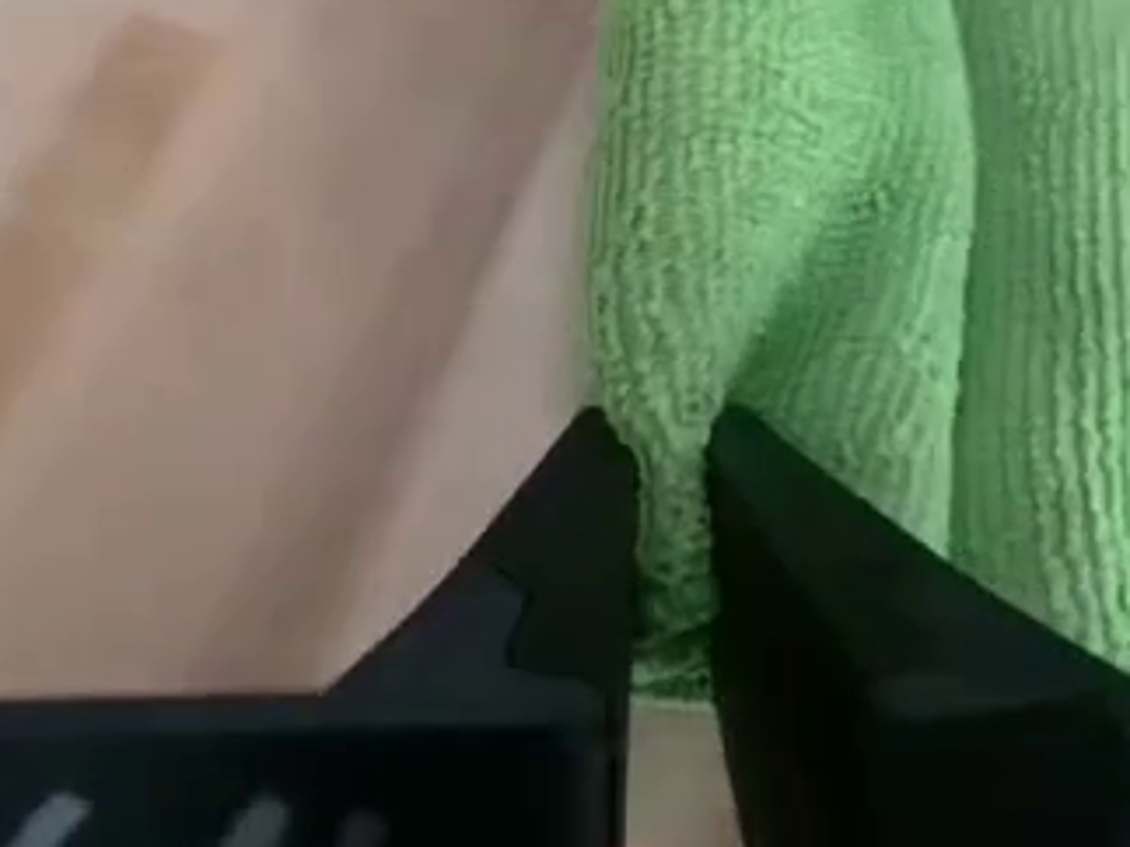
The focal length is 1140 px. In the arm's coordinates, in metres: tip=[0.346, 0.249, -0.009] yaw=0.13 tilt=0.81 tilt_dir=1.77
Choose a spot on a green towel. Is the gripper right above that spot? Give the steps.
Green towel: at (1128, 159)
Where the gripper would land: (677, 467)
Error right in the image ≈ 0.047 m
Error up in the image ≈ 0.029 m
Image right, in the arm's axes = (cos(yaw), sin(yaw)) = (cos(0.13), sin(0.13)) = (0.992, 0.130)
Image up, in the arm's axes = (-sin(yaw), cos(yaw)) = (-0.130, 0.992)
Move = error right * image right + error up * image up = 0.047 * (0.992, 0.130) + 0.029 * (-0.130, 0.992) = (0.043, 0.035) m
Target = tip + move = (0.346, 0.249) + (0.043, 0.035) = (0.389, 0.284) m
Length of the move = sqrt(0.043^2 + 0.035^2) = 0.055 m
Lined up (within 0.02 m)? 0.055 >= 0.02, so no
